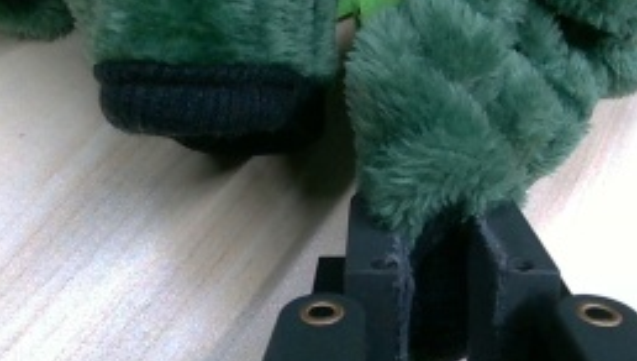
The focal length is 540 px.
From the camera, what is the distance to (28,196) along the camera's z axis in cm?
11.5

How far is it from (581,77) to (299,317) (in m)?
0.063

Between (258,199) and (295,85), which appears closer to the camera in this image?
(295,85)

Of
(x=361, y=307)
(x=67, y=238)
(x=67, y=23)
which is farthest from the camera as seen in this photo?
(x=67, y=23)

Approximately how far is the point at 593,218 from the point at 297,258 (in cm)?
7.2

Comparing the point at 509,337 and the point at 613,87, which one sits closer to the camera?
the point at 509,337

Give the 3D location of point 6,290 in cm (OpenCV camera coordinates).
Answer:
(-5.7, 2.0, 10.5)

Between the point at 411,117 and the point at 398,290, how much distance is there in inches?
1.02

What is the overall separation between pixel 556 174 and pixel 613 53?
0.146ft

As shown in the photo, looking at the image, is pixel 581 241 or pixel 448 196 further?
pixel 581 241

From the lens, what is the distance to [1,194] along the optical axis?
0.115 metres

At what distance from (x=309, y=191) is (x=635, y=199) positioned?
0.083 metres

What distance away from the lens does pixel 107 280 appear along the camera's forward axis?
10.7 centimetres

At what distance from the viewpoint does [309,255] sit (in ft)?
0.372

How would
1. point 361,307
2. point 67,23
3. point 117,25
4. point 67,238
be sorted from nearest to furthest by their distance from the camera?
point 361,307, point 117,25, point 67,238, point 67,23

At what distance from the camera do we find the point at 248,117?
0.316 ft

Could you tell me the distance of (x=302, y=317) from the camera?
0.067 metres

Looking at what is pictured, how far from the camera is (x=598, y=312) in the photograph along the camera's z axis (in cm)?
6.5

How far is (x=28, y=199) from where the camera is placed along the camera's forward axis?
0.115 metres

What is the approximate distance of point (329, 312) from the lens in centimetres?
6.8

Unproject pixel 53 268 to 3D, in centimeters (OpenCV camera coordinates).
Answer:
(-5.0, 1.7, 10.8)

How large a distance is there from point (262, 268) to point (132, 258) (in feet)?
0.084

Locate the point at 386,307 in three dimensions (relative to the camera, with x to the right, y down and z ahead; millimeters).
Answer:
(9, 17, 71)
